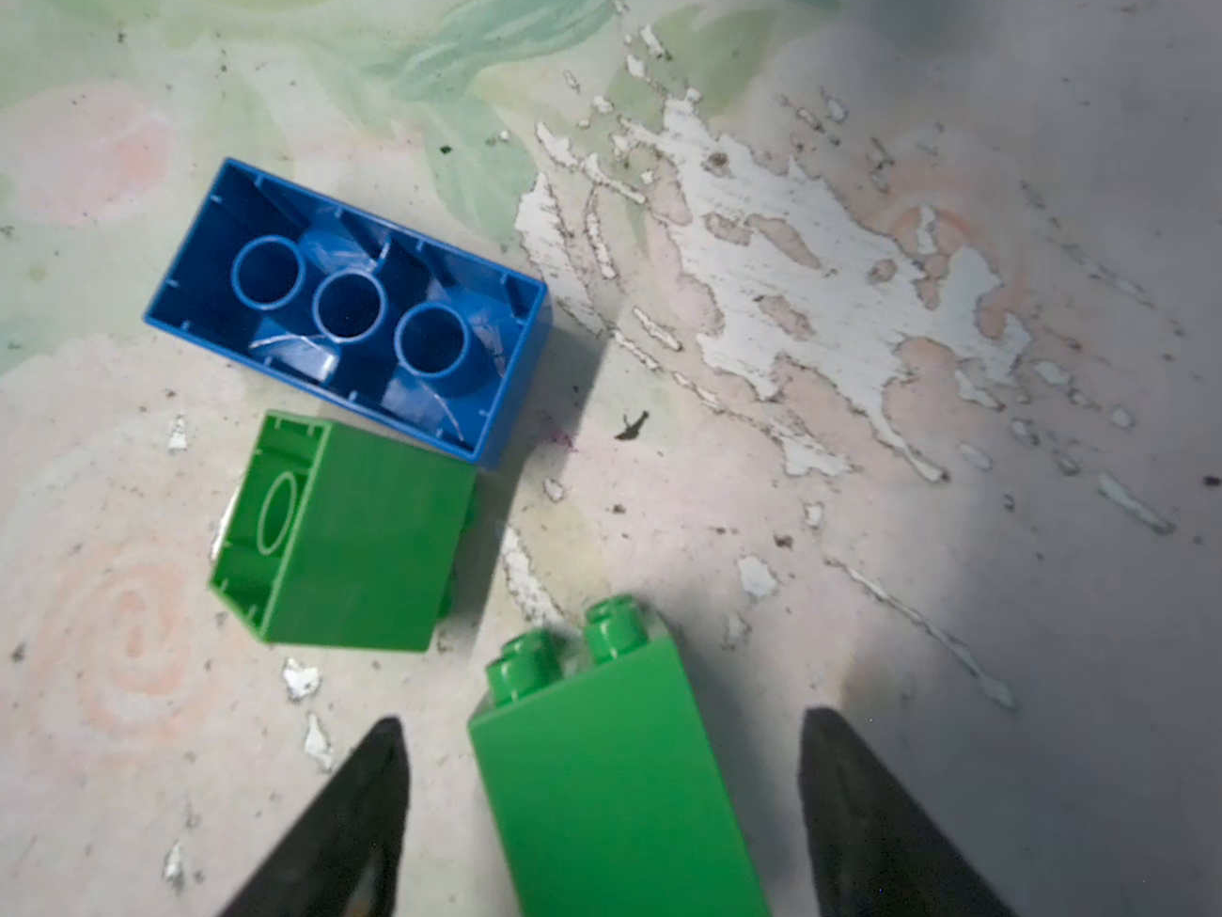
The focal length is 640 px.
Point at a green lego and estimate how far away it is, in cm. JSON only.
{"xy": [619, 835], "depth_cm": 8.8}
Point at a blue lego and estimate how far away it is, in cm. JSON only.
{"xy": [350, 306], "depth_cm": 11.7}
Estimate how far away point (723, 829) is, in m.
0.088
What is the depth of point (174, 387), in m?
0.131
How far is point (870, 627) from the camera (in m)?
0.123
